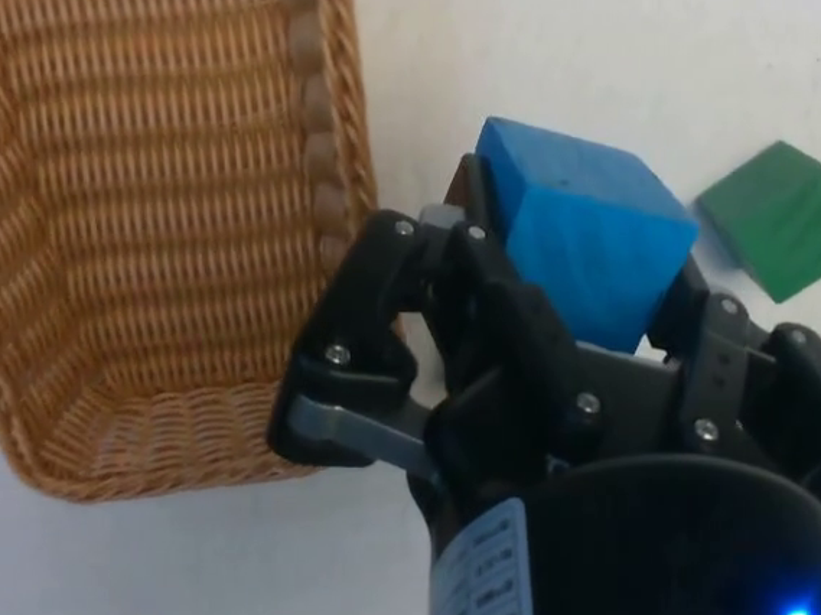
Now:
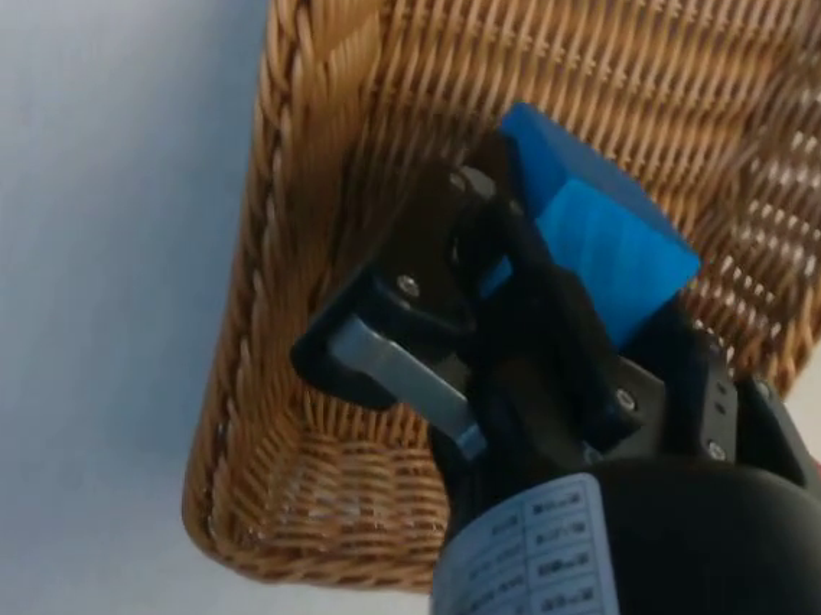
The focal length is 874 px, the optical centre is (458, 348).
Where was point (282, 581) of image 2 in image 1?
[98, 498]
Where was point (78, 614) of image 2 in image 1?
[57, 596]
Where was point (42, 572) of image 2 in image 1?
[17, 568]
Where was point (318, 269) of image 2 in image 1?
[56, 274]
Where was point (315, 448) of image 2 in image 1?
[127, 408]
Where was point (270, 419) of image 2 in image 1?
[72, 392]
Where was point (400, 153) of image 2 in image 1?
[68, 175]
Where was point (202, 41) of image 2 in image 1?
out of view
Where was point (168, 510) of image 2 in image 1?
hidden
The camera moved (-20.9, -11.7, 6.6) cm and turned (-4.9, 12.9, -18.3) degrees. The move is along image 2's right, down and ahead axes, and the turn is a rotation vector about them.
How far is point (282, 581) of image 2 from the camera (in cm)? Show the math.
Same point in image 1: (98, 498)
Lens distortion: small
With the camera's turn undone = (98, 498) rotated by (4.9, -12.9, 18.3) degrees = (-177, 268)
Shift in x = -177 - 282 = -459 px
Pixels from centre = -177 - 458 = -635 px
Depth = (focal length * move right - pixels from centre * move ahead) / shift = (874 * (-20.9) - (-635) * 6.6) / (-459) = (-18266.6 - (-4191)) / (-459) = -14075.6 / (-459) = 30.7 cm
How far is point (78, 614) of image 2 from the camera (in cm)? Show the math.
Same point in image 1: (57, 596)
Lens distortion: small
With the camera's turn undone = (57, 596) rotated by (4.9, -12.9, 18.3) degrees = (-259, 359)
Shift in x = -259 - 78 = -337 px
Pixels from centre = -259 - 458 = -717 px
Depth = (focal length * move right - pixels from centre * move ahead) / shift = (874 * (-20.9) - (-717) * 6.6) / (-337) = (-18266.6 - (-4732.2)) / (-337) = -13534.4 / (-337) = 40.2 cm
